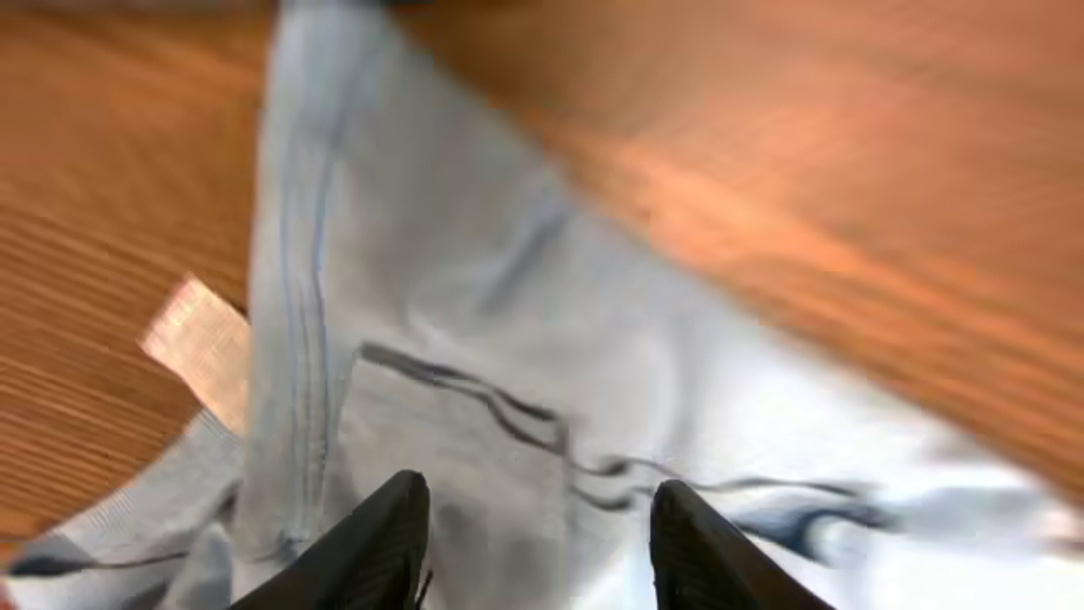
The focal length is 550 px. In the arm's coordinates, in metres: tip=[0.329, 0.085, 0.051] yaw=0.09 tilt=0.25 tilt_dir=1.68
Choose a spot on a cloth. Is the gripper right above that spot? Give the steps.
Cloth: pixel (437, 260)
Where the gripper would land: (542, 382)
Error right in the image ≈ -0.029 m
Error up in the image ≈ 0.034 m
Image right, in the arm's axes = (cos(yaw), sin(yaw)) = (cos(0.09), sin(0.09)) = (0.996, 0.090)
Image up, in the arm's axes = (-sin(yaw), cos(yaw)) = (-0.090, 0.996)
Move = error right × image right + error up × image up = -0.029 × (0.996, 0.090) + 0.034 × (-0.090, 0.996) = (-0.032, 0.031) m
New position = tip + move = (0.329, 0.085) + (-0.032, 0.031) = (0.297, 0.116) m
Length of the move = √((-0.032)² + 0.031²) = 0.045 m
Lined up (within 0.02 m)? 0.045 ≥ 0.02, so no
